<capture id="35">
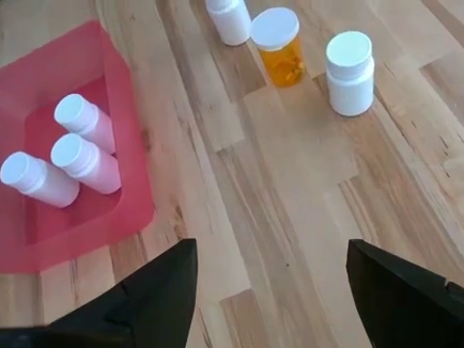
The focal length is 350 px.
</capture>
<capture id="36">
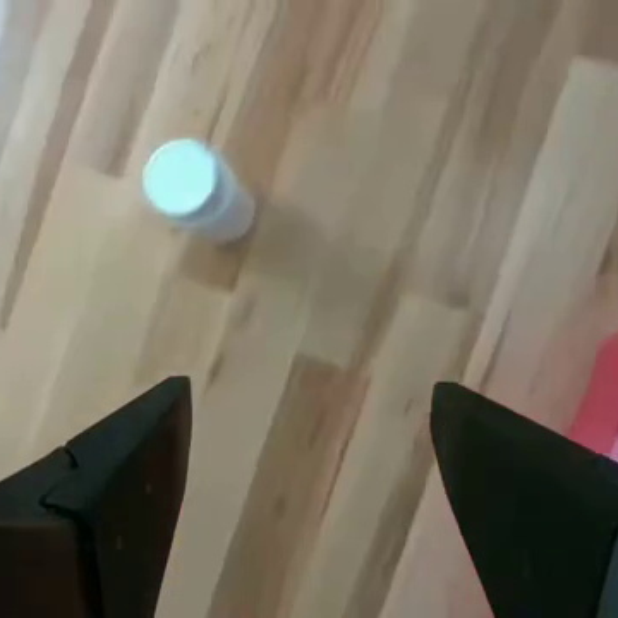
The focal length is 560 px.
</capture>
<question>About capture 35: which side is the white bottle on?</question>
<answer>Left</answer>
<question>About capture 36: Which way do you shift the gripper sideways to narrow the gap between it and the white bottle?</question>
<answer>Left</answer>
